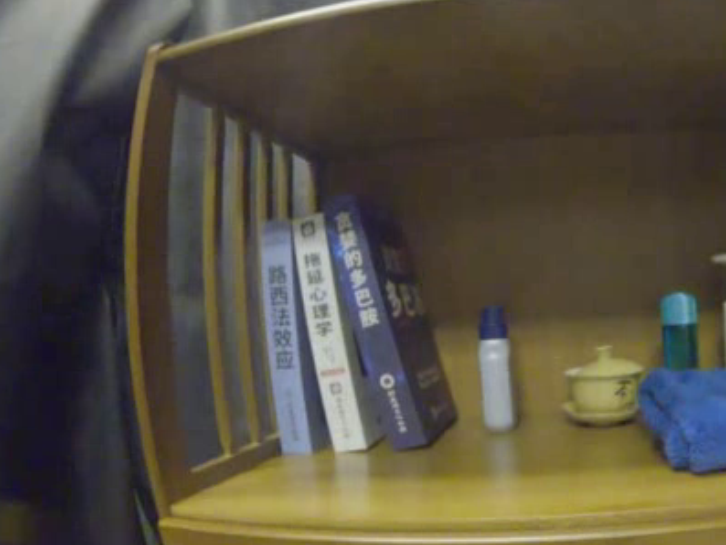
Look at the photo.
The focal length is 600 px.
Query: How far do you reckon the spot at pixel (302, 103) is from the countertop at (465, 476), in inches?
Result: 16.3
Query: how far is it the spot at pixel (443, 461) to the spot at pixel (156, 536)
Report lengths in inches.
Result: 22.0
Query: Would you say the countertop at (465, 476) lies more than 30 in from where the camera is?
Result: No.
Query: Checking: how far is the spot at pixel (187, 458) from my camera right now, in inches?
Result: 16.8
